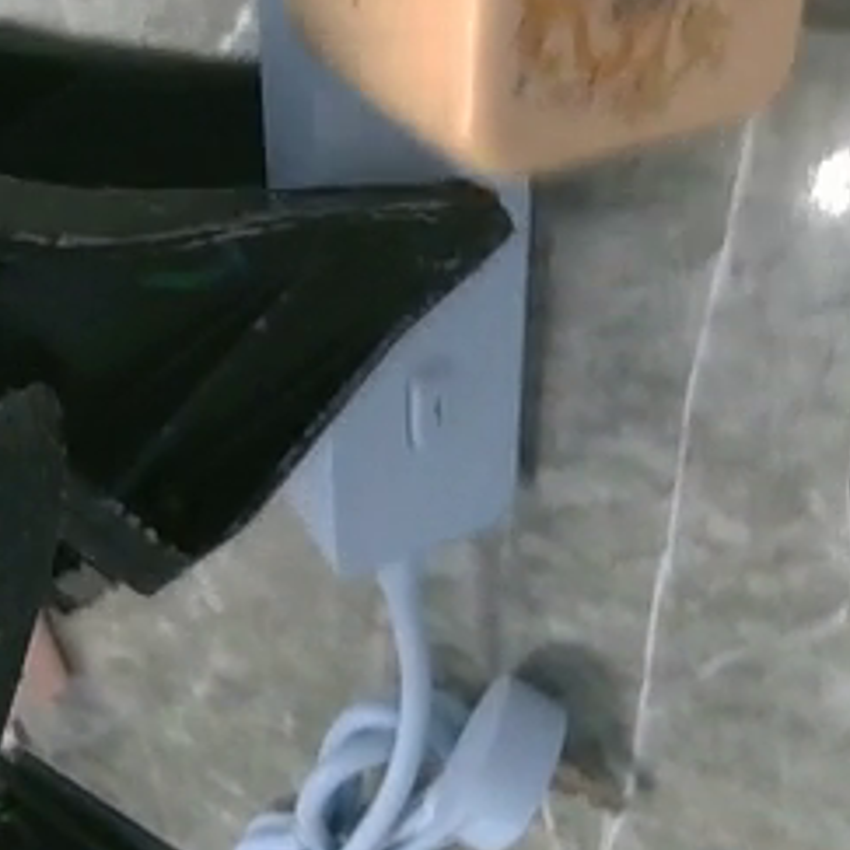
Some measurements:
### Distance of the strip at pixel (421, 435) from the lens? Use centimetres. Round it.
27 centimetres

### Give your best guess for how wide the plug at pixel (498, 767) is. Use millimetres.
24 millimetres

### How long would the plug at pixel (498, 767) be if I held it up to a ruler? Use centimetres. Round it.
4 centimetres

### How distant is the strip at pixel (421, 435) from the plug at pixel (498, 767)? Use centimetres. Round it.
8 centimetres

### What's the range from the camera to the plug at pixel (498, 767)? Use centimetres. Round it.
30 centimetres

